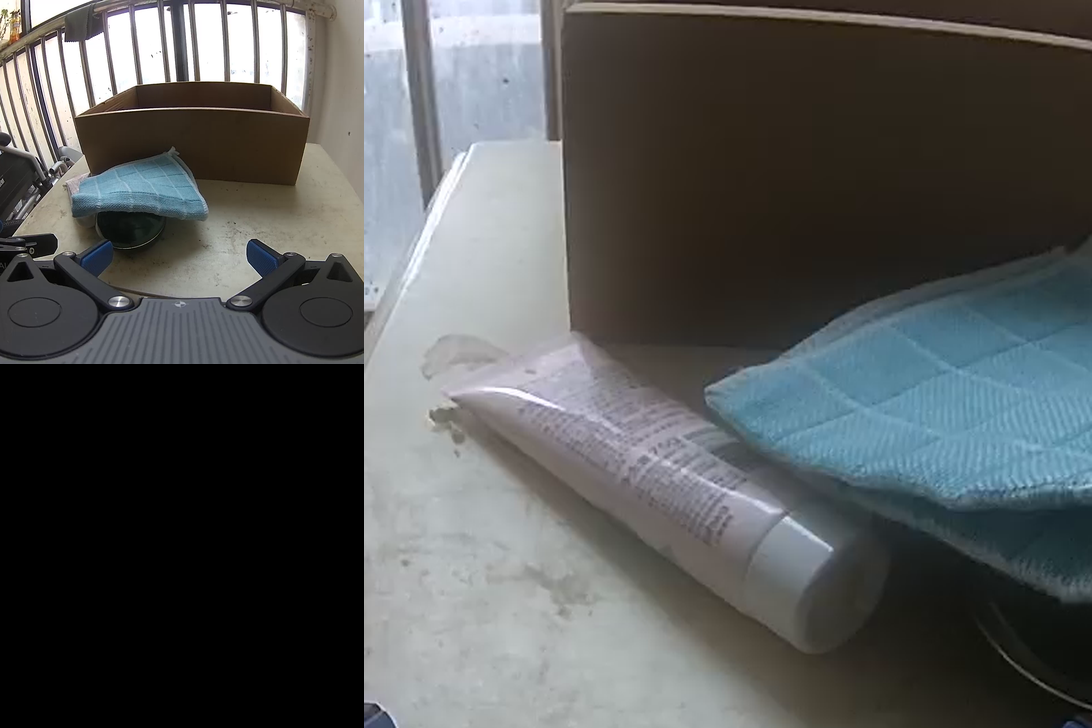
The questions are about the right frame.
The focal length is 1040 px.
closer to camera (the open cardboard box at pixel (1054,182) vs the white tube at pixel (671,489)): The white tube
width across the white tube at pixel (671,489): 3.7 cm
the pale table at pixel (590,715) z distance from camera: 22.6 cm
